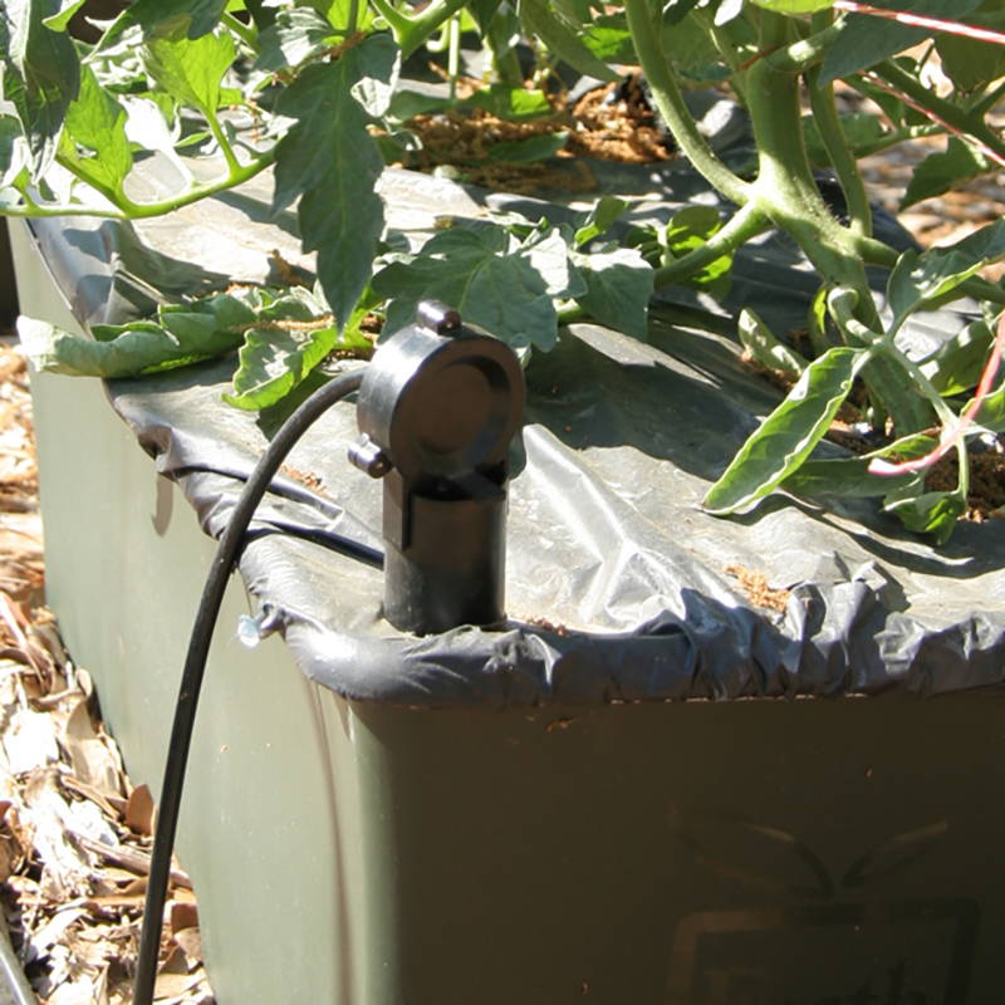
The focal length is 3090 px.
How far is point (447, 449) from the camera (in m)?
0.867
